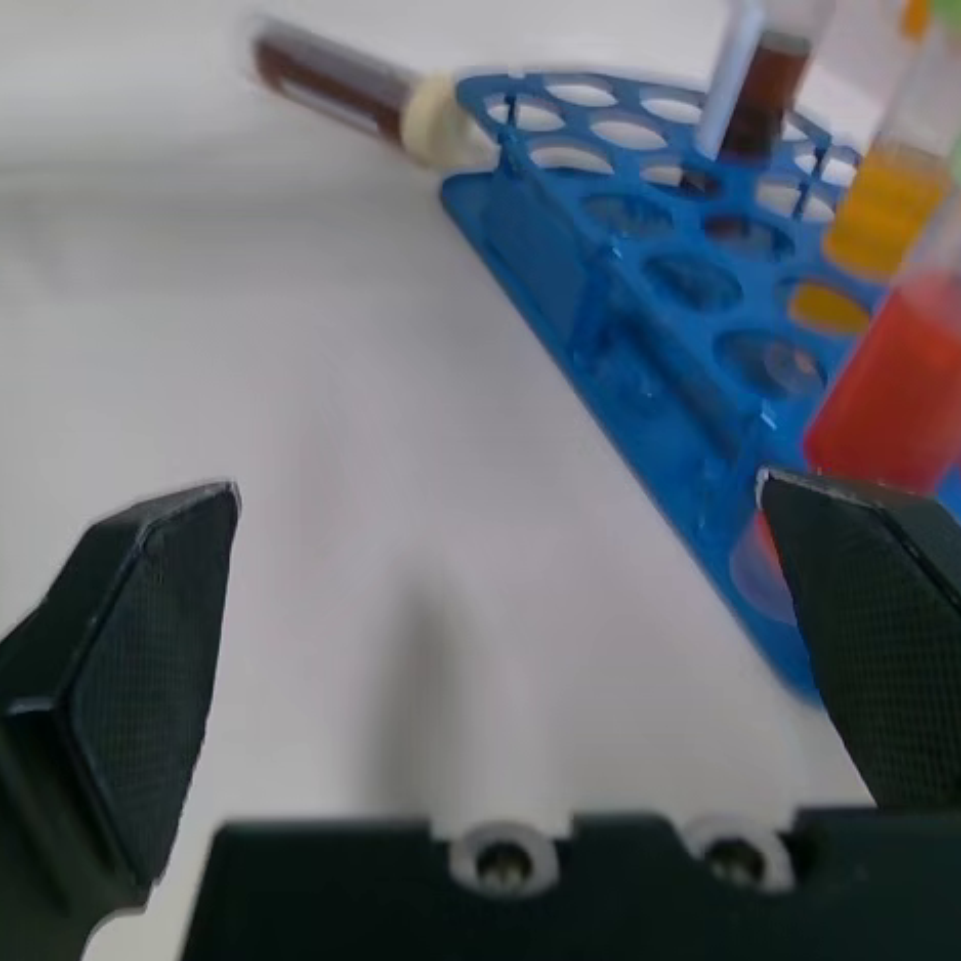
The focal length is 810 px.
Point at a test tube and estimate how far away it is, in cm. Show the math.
Pixel: (386, 101)
Edges: (349, 126), (382, 59)
Span in the image = sqrt((382 - 349)^2 + (126 - 59)^2) = 75 px
Physical span: about 2.9 cm
Depth = focal length * physical span / span in the image = 810 * 2.9 / 75 = 31.3 cm
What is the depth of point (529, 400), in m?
0.241
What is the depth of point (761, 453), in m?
0.179
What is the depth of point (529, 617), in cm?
18.7
